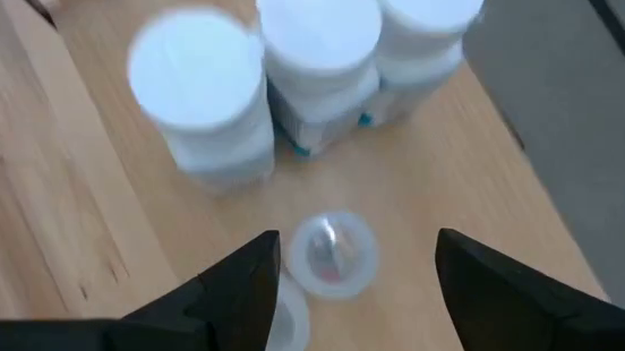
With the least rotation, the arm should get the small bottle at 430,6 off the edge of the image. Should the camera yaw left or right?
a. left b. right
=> a.
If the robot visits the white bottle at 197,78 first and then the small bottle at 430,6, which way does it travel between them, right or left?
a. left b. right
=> b.
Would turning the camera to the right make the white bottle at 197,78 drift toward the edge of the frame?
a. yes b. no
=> a.
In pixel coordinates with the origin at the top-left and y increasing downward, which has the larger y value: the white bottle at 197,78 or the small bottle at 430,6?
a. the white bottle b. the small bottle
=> a.
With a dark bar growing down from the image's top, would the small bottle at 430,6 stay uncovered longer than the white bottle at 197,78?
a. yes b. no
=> b.
